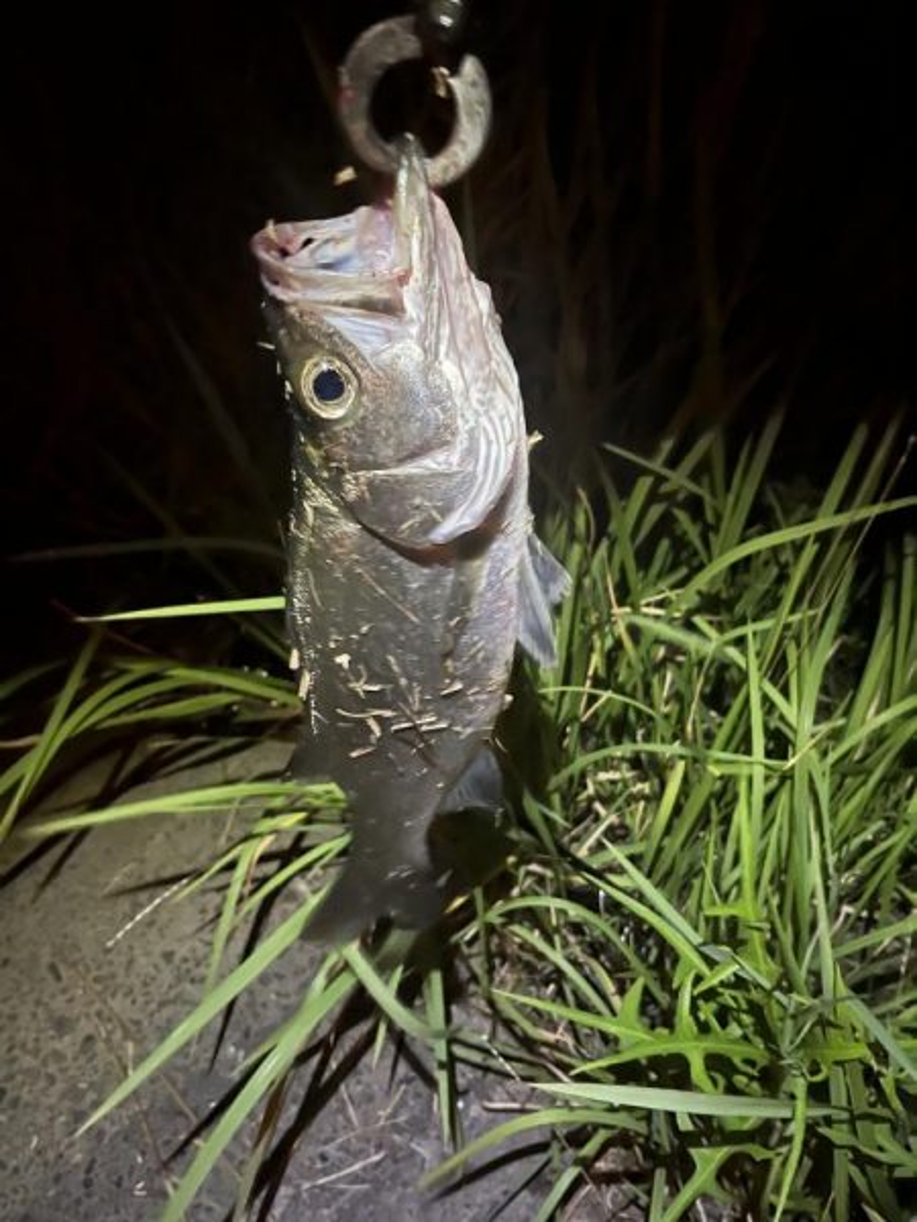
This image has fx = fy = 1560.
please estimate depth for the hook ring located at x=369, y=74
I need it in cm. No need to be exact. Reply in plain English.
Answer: Maybe 57 cm.
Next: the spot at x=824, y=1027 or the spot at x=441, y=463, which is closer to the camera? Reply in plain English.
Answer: The spot at x=441, y=463 is nearer.
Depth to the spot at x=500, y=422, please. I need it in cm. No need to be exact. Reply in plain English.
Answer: Close to 65 cm.
